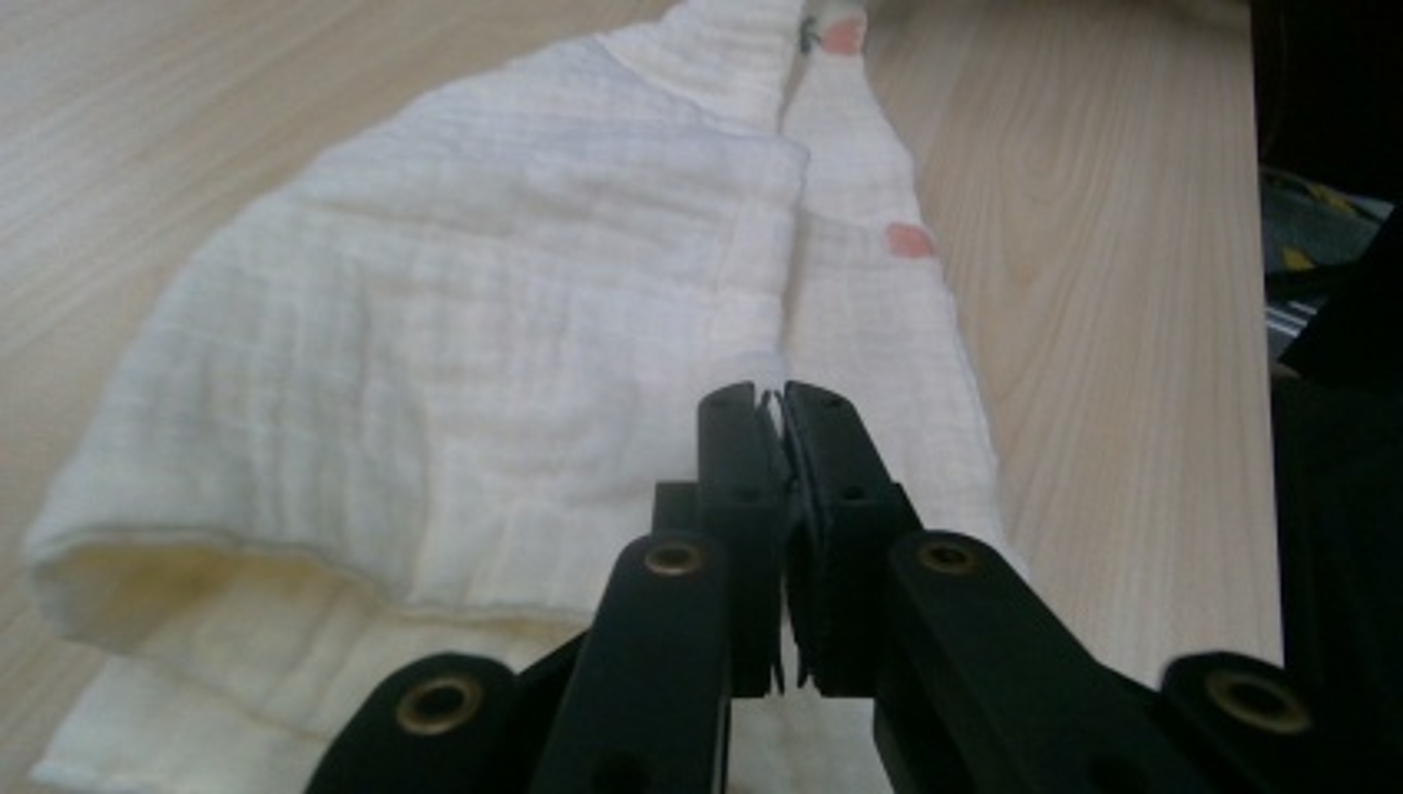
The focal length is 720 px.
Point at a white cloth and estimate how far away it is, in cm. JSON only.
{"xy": [448, 312], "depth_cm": 13.2}
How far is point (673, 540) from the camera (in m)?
0.075
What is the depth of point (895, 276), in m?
0.193
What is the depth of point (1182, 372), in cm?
19.4
